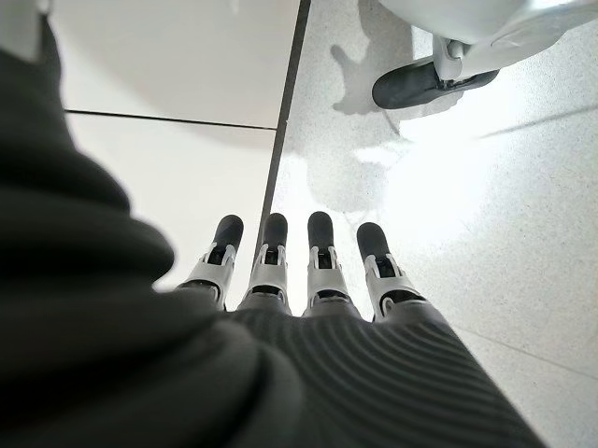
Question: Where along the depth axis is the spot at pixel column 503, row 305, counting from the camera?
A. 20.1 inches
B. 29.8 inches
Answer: A.

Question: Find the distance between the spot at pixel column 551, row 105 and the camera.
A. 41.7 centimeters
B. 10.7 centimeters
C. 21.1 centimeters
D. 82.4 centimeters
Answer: A.

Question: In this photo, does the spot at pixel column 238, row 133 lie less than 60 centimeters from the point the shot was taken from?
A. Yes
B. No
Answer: A.

